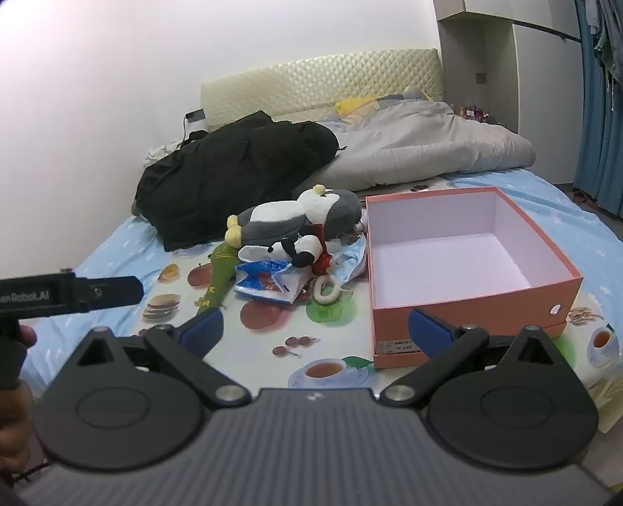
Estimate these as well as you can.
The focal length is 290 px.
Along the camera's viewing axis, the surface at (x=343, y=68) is 1.80 m out.
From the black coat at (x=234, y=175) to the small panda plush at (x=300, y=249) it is 0.39 m.
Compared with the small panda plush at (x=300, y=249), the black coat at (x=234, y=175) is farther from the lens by 0.26 m.
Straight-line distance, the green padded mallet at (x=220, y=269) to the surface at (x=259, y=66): 1.89 m.
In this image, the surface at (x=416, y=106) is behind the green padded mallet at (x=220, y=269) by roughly 0.79 m.
